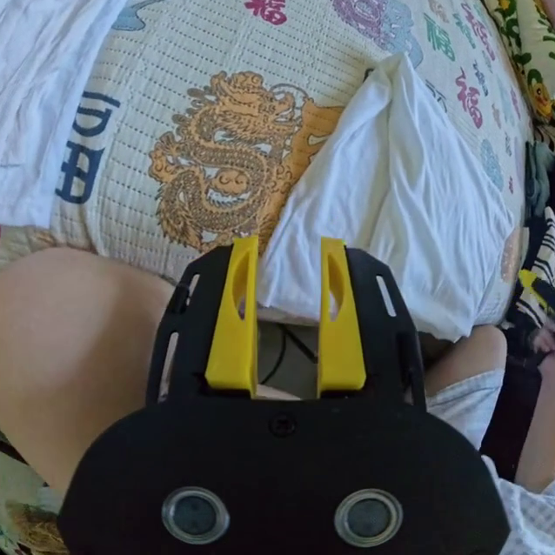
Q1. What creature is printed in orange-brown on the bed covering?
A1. A dragon

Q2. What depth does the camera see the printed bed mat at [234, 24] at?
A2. 14.0 centimetres

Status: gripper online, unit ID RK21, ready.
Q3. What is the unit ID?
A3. RK21

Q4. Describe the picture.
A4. A black gripper with yellow fingers points toward white cloth on a quilted, printed bed covering, with a person's bare legs visible nearby.

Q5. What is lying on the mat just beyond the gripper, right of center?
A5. It is a piece of white fabric.

